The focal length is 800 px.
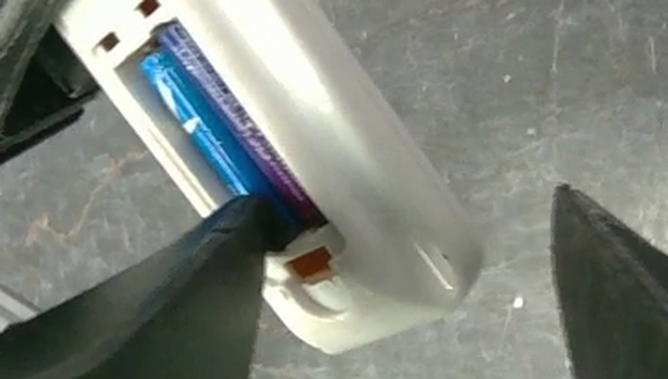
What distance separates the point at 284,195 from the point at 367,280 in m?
0.021

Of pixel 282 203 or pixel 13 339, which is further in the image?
pixel 282 203

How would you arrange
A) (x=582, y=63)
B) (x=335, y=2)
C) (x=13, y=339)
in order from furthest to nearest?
(x=335, y=2) > (x=582, y=63) > (x=13, y=339)

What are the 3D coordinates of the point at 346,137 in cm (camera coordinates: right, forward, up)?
(0.2, 13.2, 0.9)

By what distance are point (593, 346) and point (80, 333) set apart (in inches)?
2.74

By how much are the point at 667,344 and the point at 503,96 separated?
0.271 m

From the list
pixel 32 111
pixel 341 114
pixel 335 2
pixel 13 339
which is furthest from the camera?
pixel 335 2

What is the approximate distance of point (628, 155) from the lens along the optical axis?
0.996 feet

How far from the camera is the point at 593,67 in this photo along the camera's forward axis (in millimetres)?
312

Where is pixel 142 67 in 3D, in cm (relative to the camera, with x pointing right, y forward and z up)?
(-3.4, 14.5, 2.2)

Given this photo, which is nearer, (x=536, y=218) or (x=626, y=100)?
(x=626, y=100)

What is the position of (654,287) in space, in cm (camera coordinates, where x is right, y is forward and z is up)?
(3.9, 9.3, -1.2)

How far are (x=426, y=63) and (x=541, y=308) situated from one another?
123 millimetres

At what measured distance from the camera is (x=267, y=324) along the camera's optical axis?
44.7cm

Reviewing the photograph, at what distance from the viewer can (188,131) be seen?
0.143 metres

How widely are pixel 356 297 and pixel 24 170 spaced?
1.754 feet

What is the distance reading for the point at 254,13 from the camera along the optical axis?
0.425 ft

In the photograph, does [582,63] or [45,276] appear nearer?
[582,63]

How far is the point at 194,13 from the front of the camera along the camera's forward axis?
0.132 m

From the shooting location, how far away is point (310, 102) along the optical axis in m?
0.132

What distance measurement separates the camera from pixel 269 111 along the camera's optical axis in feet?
0.440

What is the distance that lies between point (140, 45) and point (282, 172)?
3.3cm

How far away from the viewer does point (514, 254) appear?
341 mm
